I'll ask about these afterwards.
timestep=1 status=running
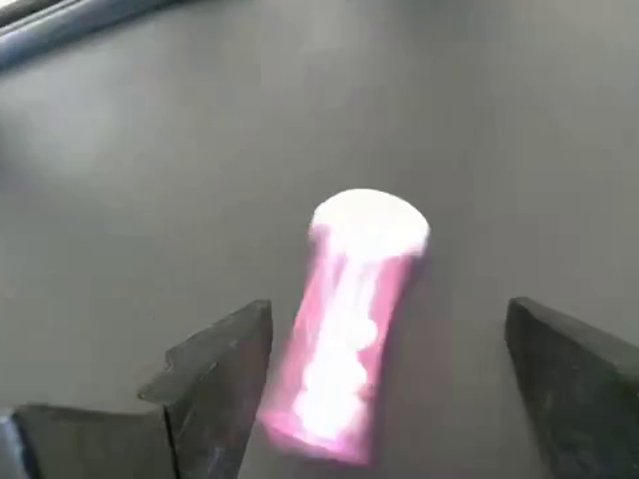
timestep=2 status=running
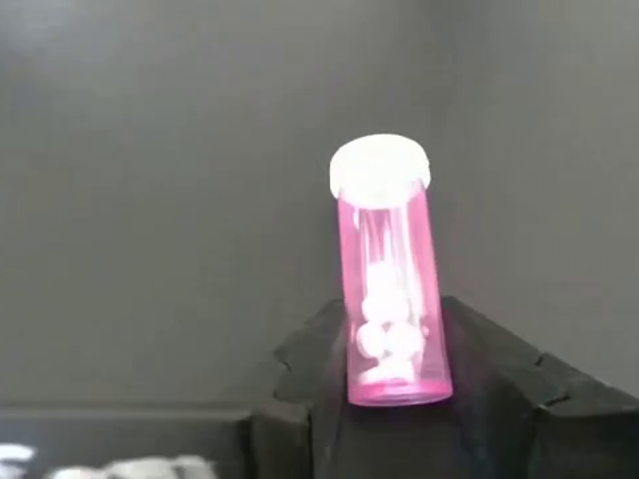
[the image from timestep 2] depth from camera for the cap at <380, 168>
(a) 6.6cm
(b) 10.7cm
(b)
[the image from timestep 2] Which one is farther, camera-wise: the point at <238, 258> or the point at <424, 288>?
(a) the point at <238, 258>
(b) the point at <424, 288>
(a)
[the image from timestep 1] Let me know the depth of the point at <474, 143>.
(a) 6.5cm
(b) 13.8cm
(b)
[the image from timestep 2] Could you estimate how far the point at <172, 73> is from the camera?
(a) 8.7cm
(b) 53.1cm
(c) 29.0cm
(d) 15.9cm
(d)
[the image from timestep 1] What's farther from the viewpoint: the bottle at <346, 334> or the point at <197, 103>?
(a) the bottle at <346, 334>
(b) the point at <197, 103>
(b)
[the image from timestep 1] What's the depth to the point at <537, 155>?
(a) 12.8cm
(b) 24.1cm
(a)
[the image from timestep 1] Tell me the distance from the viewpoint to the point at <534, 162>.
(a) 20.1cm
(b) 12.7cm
(b)
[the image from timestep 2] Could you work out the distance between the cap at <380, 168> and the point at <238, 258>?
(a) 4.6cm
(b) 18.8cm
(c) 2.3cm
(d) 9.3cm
(a)
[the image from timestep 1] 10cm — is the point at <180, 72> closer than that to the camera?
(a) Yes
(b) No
(b)
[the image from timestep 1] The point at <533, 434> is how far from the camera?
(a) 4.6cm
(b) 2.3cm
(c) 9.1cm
(c)
